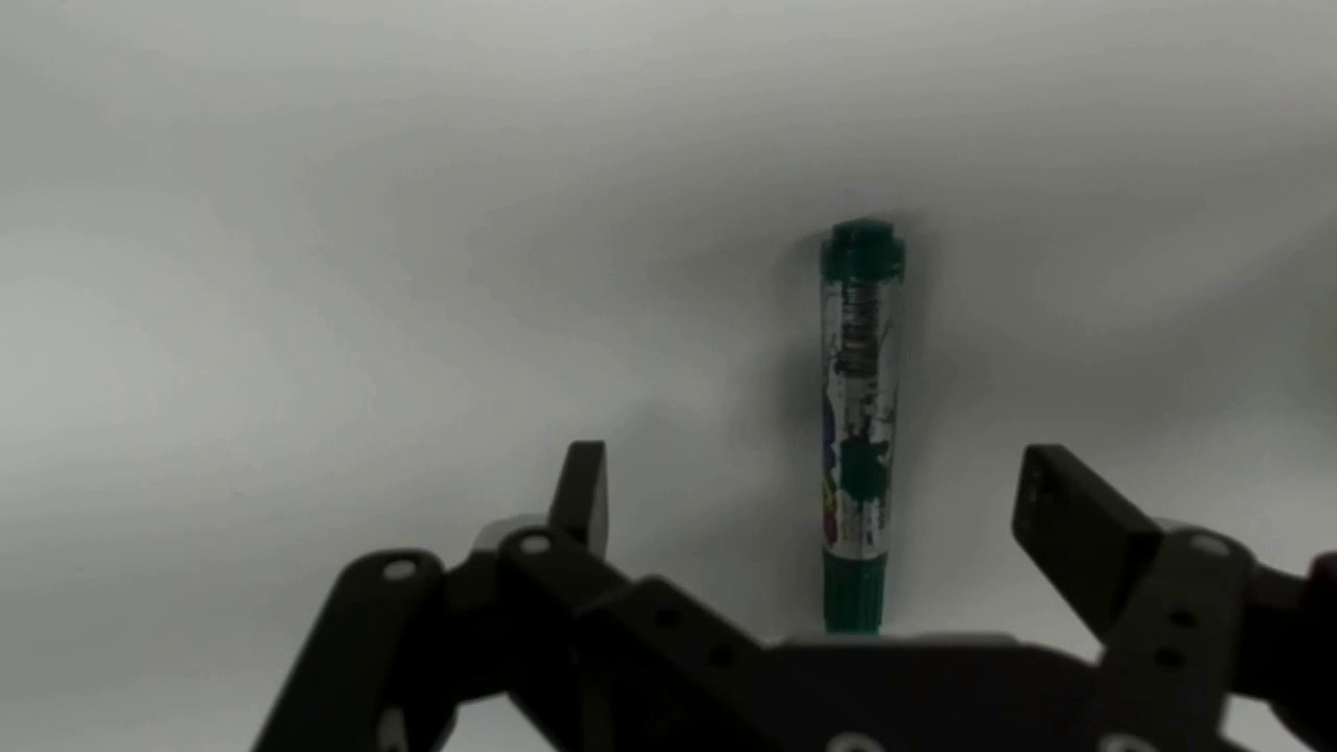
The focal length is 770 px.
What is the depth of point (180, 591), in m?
0.234
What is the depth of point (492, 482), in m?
0.217
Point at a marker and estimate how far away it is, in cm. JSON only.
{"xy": [858, 419], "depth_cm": 18.7}
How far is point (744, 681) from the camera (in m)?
0.081
